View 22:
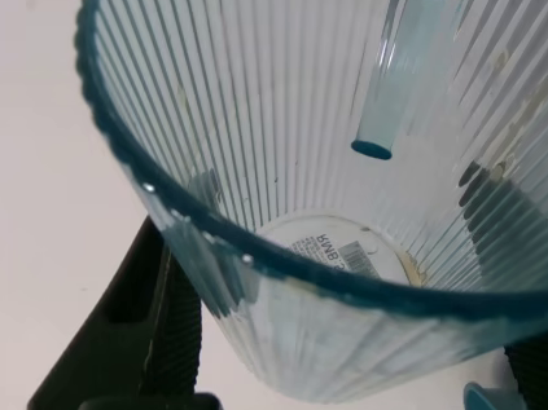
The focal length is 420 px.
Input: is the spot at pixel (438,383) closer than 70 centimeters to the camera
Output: yes
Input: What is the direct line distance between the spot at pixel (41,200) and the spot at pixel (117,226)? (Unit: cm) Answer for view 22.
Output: 7.5 centimeters
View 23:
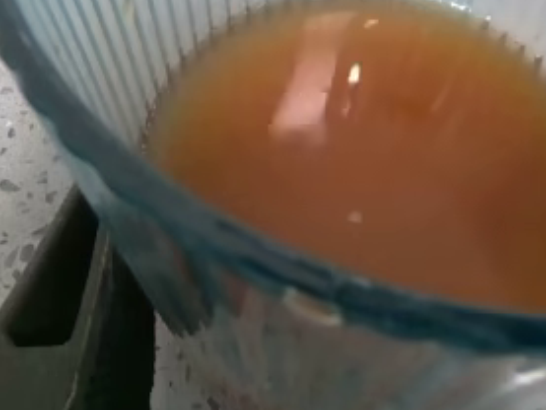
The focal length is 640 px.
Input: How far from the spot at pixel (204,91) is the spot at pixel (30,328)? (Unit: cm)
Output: 5.4 centimeters
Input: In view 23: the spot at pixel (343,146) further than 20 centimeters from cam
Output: no
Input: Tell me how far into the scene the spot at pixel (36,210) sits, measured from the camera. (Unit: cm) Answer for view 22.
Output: 41.7 centimeters
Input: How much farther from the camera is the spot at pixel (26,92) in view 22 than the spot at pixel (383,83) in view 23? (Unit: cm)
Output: 28.0 centimeters
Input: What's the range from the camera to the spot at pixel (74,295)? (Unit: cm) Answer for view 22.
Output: 42.7 centimeters
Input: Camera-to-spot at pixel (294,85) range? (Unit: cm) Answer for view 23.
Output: 12.0 centimeters
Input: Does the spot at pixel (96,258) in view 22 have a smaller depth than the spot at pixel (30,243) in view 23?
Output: no
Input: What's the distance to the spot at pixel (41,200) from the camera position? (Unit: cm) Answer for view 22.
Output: 41.5 centimeters
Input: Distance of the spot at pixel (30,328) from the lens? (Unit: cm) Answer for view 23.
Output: 7.8 centimeters
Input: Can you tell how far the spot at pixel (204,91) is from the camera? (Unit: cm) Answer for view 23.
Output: 11.6 centimeters
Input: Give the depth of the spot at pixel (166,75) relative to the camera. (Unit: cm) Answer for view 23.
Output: 11.3 centimeters
